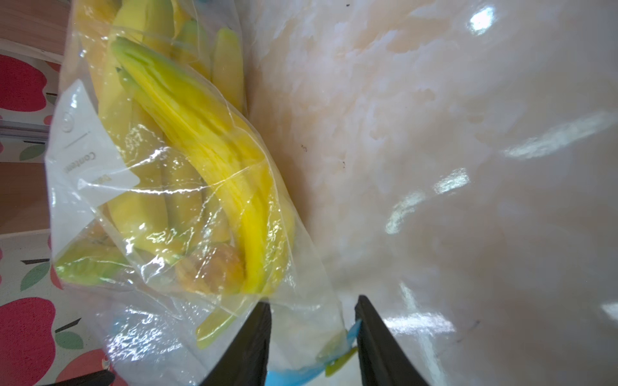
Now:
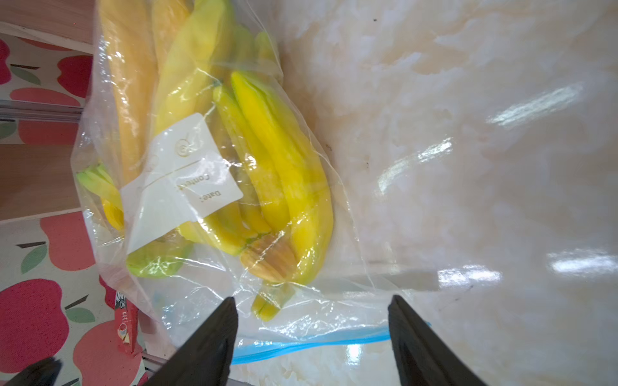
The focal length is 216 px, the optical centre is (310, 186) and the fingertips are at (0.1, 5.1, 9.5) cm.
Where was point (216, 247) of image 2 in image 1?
[148, 251]
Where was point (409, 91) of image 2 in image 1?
[386, 74]
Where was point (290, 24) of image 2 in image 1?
[268, 26]
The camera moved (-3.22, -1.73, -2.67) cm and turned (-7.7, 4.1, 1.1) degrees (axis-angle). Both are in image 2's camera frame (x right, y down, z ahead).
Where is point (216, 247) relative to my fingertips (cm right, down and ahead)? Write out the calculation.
Match in image 1: (148, 251)
Lens distortion: small
Without the rotation = (148, 251) rotated by (7.7, -4.1, -1.1) degrees = (129, 226)
Disparity in x = 129 - 216 = -87 px
Pixels from centre = 129 - 310 = -181 px
Depth = (focal length · move right - pixels from centre · move ahead) / disparity = (216 · (-3.22) - (-181) · (-2.67)) / (-87) = (-695.52 - 483.27) / (-87) = -1178.79 / (-87) = 13.5 cm
Right of the camera ≈ -5.9 cm
Down from the camera ≈ 3.6 cm
From the fingertips = (right, down, depth) - fingertips = (-5.9, 3.6, 13.5) - (0.1, 5.1, 9.5) = (-6.0, -1.5, 4.0) cm
Is that point where the fingertips would close? no
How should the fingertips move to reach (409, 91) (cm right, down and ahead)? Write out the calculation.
Match in image 1: (386, 74)
Lens distortion: small
Without the rotation = (386, 74) rotated by (7.7, -4.1, -1.1) degrees = (372, 36)
Disparity in y = 36 - 91 = -55 px
Pixels from centre = 36 - 186 = -150 px
Depth = (focal length · move down - pixels from centre · move ahead) / disparity = (216 · (-1.73) - (-150) · (-2.67)) / (-55) = (-373.68 - 400.5) / (-55) = -774.18 / (-55) = 14.1 cm
Right of the camera ≈ 6.5 cm
Down from the camera ≈ -5.8 cm
From the fingertips = (right, down, depth) - fingertips = (6.5, -5.8, 14.1) - (0.1, 5.1, 9.5) = (6.4, -10.9, 4.6) cm
Is that point where the fingertips would close? no
